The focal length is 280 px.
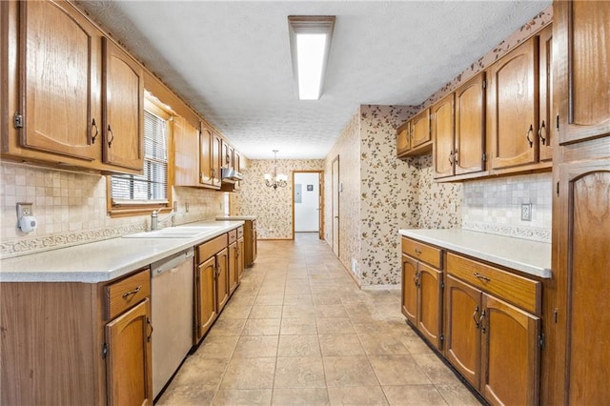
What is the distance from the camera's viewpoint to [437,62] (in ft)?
8.26

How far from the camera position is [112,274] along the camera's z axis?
1167 mm

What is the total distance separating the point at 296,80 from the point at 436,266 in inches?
80.9

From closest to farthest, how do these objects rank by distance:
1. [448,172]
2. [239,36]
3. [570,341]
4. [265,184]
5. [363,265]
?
[570,341] < [239,36] < [448,172] < [363,265] < [265,184]

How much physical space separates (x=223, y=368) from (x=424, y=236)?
1761mm

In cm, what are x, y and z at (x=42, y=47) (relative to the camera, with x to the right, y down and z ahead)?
(-113, -67, 122)

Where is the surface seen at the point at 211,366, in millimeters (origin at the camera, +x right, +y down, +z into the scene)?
(-665, 1157, 2004)

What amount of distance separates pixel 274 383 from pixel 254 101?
2890mm

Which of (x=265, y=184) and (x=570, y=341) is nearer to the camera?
(x=570, y=341)

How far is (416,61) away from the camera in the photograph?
2.49 metres

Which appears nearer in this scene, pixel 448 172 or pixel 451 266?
pixel 451 266

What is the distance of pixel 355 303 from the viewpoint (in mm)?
3191

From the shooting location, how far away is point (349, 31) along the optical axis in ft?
6.63

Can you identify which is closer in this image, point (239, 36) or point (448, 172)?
point (239, 36)

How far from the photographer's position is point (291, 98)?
3.32 m

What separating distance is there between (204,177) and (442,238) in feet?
8.88

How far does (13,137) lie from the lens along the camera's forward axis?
1.11 metres

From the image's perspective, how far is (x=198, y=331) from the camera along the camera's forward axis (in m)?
2.21

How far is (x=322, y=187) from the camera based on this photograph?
26.9ft

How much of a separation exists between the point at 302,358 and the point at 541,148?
2.04m

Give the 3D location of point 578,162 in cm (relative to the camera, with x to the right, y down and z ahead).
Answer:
(102, -15, 105)

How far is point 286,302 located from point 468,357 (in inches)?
77.5

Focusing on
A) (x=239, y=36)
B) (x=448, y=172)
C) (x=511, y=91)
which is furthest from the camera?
(x=448, y=172)
